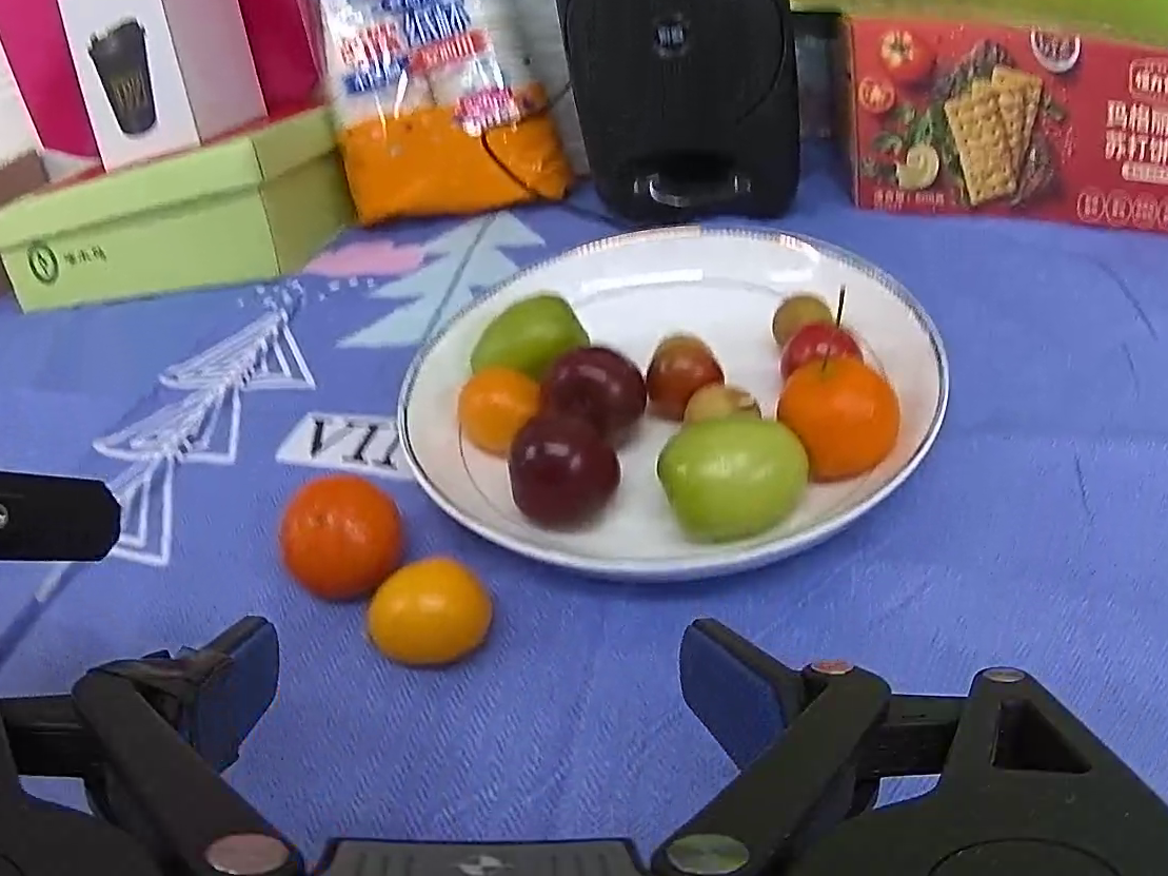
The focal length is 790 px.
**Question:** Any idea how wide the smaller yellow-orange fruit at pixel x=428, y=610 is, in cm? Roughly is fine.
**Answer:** ~4 cm

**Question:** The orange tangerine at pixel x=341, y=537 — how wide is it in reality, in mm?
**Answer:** ~40 mm

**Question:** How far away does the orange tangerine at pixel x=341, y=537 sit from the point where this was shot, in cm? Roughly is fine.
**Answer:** ~24 cm

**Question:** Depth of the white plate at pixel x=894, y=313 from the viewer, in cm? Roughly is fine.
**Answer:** ~27 cm

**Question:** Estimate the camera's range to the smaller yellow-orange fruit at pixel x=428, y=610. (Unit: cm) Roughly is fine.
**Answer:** ~21 cm

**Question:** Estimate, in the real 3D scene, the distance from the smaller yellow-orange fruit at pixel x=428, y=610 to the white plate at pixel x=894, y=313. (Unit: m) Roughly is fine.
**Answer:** ~0.21 m

